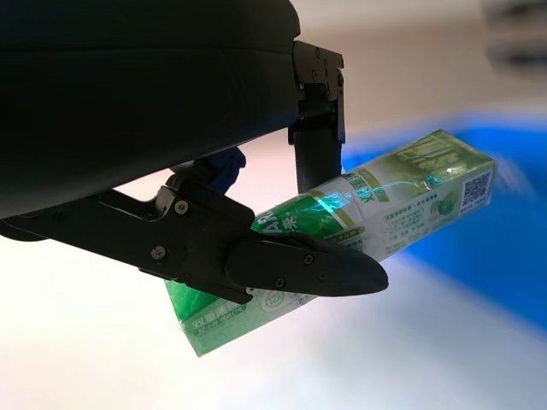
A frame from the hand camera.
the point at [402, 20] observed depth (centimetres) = 59.5
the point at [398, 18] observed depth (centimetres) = 59.2
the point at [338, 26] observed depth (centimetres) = 58.0
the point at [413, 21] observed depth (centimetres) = 59.9
